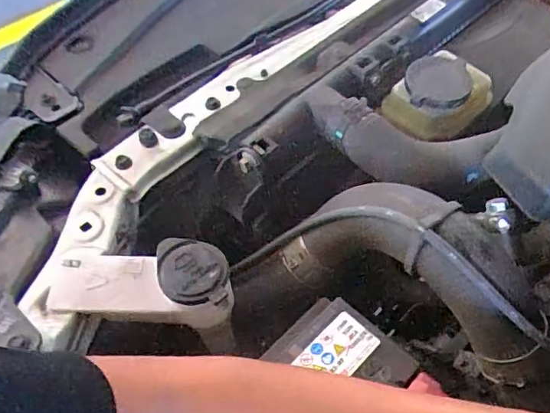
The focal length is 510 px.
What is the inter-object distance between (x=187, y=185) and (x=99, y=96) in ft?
0.47

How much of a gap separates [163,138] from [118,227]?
0.330 ft

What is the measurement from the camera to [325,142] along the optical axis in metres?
0.49

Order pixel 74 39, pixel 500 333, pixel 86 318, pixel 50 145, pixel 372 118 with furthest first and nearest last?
1. pixel 74 39
2. pixel 50 145
3. pixel 372 118
4. pixel 86 318
5. pixel 500 333

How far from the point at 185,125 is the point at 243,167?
7.5 centimetres

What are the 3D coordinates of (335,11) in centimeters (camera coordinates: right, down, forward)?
(7.1, -21.7, 60.0)

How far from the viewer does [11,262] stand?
17.14 inches

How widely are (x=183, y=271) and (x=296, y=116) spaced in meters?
0.20

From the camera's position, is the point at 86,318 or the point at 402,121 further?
the point at 402,121

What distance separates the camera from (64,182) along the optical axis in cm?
52.5

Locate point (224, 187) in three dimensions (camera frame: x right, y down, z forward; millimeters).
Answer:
(-47, -16, 503)

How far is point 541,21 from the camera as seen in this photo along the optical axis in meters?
0.62

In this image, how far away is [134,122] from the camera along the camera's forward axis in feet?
1.75

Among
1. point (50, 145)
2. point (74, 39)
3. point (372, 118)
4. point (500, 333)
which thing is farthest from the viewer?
point (74, 39)

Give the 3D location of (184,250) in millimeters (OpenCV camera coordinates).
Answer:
(-68, 35, 402)

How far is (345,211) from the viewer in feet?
1.42

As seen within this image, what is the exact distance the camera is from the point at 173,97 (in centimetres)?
53.9

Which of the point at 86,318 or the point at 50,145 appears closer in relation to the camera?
the point at 86,318

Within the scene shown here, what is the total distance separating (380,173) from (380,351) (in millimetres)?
177

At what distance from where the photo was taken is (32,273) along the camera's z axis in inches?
17.02

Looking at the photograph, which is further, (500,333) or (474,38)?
(474,38)

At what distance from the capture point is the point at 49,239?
0.46 m

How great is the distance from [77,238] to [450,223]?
310 millimetres
